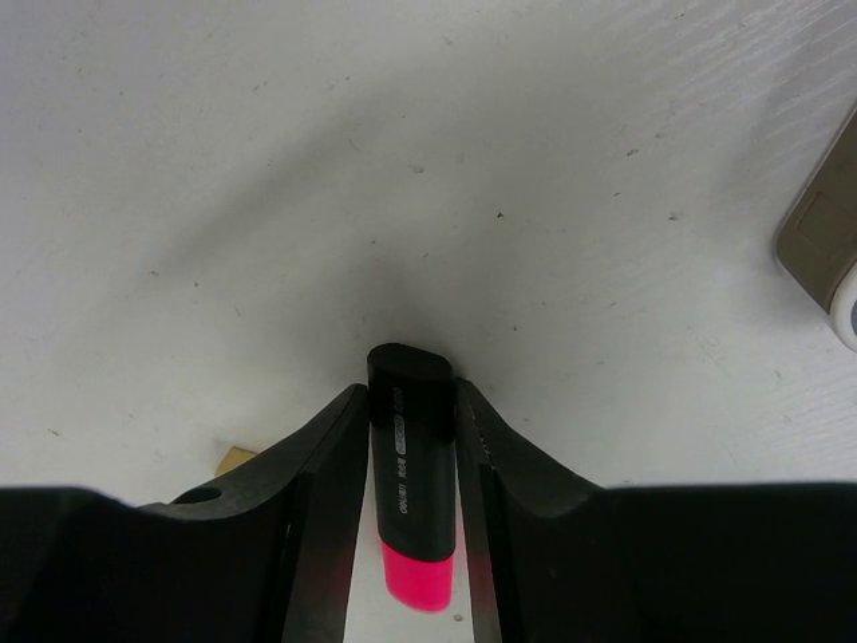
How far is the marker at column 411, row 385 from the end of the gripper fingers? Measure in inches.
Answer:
The fingertips are 0.5 inches from the marker.
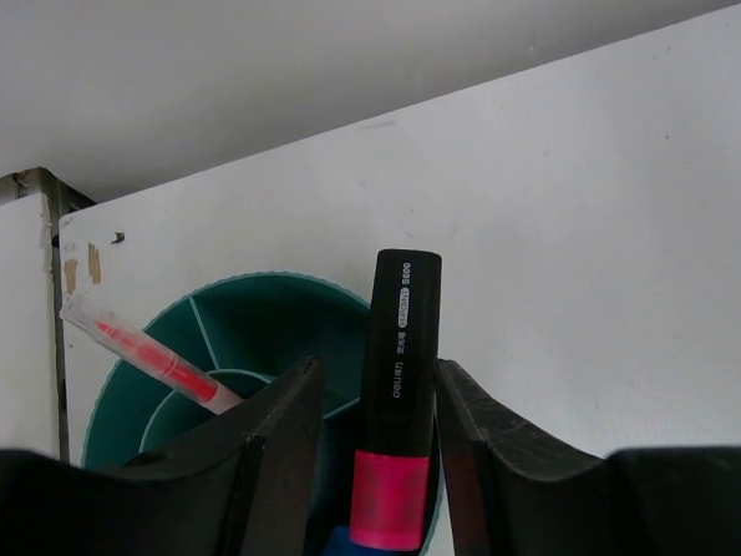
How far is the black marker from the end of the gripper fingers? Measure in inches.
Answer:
The fingertips are 1.0 inches from the black marker.
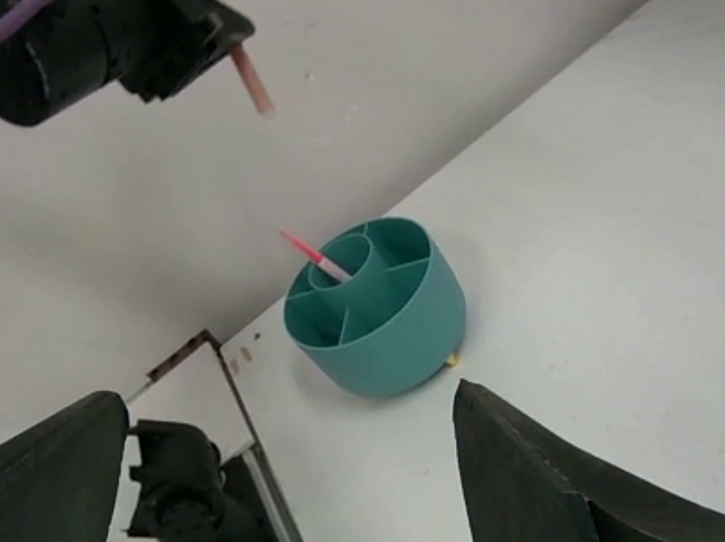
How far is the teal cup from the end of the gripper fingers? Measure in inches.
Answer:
The fingertips are 16.0 inches from the teal cup.
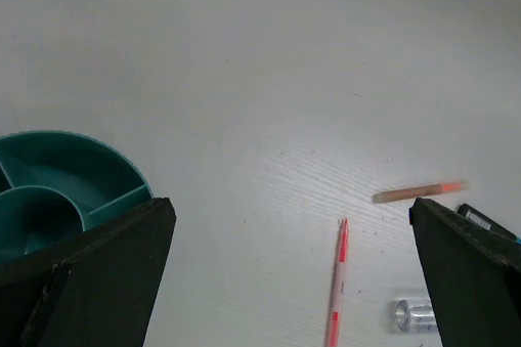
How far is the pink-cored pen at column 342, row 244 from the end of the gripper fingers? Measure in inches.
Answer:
The fingertips are 10.8 inches from the pink-cored pen.
